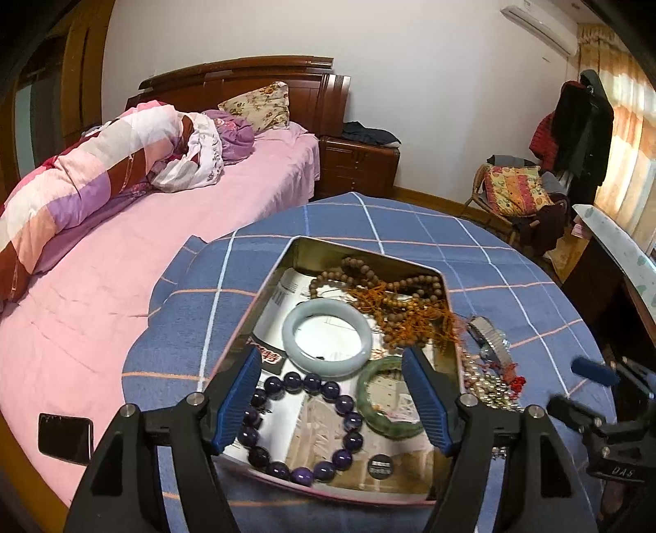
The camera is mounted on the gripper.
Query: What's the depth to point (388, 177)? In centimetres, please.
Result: 153.1cm
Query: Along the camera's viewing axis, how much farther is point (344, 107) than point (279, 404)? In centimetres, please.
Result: 122.4cm
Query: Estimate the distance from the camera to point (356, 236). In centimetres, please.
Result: 31.6cm
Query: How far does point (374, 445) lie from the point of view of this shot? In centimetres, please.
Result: 14.1cm
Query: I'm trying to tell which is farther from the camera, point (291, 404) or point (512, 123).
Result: point (512, 123)
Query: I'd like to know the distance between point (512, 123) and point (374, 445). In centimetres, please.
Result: 244.0cm
